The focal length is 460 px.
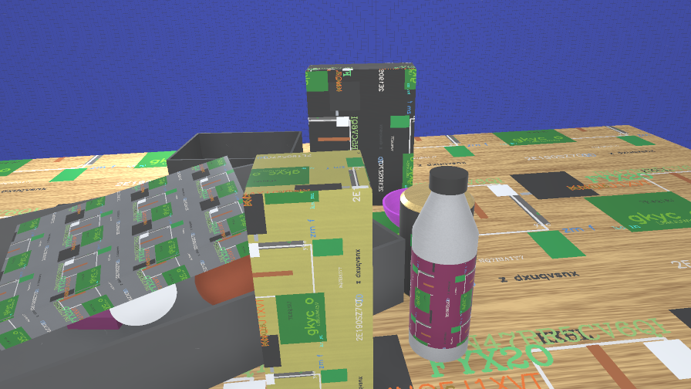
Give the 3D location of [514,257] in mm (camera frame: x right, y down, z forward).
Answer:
(204, 76, 559)

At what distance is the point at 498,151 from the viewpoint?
0.918 metres

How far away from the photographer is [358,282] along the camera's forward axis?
277mm

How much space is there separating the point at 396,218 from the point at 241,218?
24.2 cm

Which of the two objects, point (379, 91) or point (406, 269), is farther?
point (379, 91)

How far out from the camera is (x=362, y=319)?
28.9cm

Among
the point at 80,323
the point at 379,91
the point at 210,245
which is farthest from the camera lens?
the point at 379,91

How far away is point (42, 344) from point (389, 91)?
48.8cm

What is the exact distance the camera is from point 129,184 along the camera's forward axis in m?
0.814

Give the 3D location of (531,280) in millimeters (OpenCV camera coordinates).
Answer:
(207, 96, 514)

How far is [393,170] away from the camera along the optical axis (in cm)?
67.9

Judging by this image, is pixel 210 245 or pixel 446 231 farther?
pixel 210 245

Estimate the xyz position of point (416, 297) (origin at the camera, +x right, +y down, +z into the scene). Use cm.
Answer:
(6.1, 8.8, 39.4)

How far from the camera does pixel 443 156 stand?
0.902 metres

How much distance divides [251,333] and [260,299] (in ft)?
0.422

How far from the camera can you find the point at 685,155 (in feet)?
2.846

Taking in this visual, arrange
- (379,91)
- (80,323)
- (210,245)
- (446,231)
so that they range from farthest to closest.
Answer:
(379,91) → (80,323) → (210,245) → (446,231)

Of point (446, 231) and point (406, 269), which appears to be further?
point (406, 269)

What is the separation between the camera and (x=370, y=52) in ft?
9.236

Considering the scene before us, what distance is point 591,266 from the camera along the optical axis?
0.536 meters

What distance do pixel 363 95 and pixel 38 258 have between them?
421 millimetres

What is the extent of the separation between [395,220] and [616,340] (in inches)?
10.84

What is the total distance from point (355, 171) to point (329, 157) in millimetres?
32
